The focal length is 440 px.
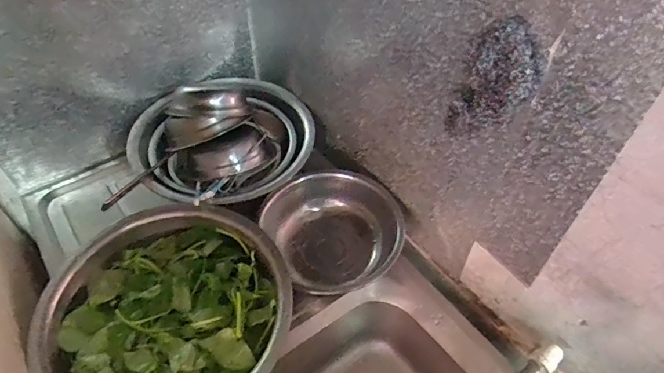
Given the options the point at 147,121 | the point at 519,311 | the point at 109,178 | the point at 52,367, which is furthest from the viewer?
the point at 109,178

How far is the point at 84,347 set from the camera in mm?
587

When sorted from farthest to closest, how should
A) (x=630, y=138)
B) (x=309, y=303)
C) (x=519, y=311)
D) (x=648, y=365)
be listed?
1. (x=309, y=303)
2. (x=519, y=311)
3. (x=648, y=365)
4. (x=630, y=138)

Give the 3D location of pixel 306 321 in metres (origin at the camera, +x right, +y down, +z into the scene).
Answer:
(-0.041, 0.218, 0.717)

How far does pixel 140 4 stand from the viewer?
785mm

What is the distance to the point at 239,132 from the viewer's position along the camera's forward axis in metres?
0.858

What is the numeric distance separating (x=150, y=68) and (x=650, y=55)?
807mm

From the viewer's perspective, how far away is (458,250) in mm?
692

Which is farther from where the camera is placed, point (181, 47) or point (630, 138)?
point (181, 47)

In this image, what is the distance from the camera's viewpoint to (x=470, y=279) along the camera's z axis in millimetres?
703

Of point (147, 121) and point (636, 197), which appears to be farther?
point (147, 121)

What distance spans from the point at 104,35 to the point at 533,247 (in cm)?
77.7

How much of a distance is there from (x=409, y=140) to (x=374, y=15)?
186 mm

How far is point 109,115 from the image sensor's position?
874 mm

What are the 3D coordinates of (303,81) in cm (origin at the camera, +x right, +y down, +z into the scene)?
(-5.8, -21.2, 88.9)

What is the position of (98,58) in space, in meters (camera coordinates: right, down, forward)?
(-0.427, -0.234, 0.803)

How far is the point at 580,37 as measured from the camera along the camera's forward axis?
393mm

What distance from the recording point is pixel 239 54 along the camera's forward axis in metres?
0.973

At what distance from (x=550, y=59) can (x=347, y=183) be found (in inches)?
16.74

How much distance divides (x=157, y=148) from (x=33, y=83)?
229mm

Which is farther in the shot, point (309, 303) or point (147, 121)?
point (147, 121)

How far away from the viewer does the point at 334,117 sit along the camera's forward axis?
829 millimetres

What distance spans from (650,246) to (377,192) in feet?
1.395
